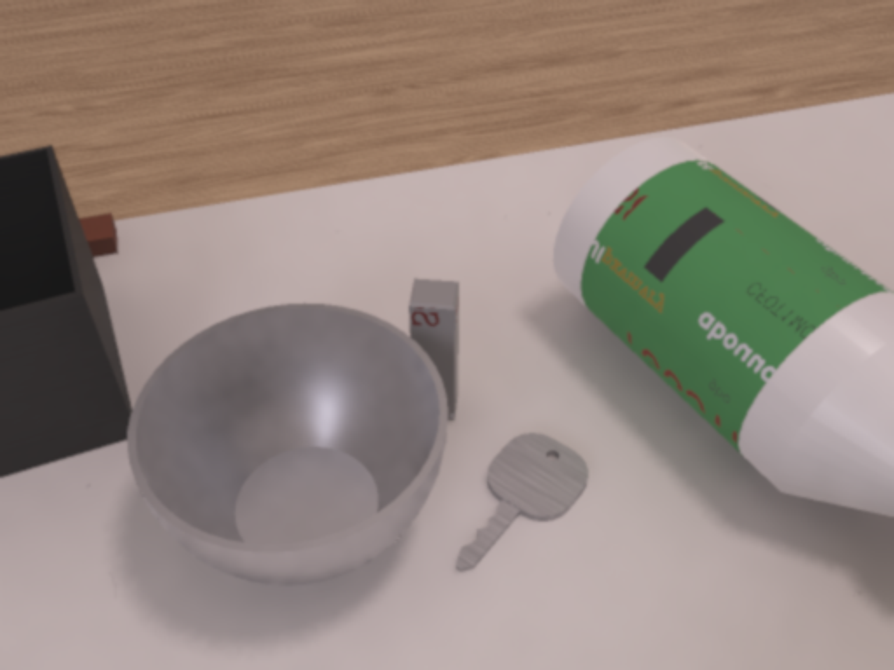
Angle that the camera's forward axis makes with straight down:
44 degrees
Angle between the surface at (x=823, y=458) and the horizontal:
79 degrees
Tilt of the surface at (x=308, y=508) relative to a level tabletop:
0 degrees
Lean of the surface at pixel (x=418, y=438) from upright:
25 degrees
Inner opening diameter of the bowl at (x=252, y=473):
0.079 meters
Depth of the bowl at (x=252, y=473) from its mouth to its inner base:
0.042 meters
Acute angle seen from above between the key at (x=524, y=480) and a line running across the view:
52 degrees
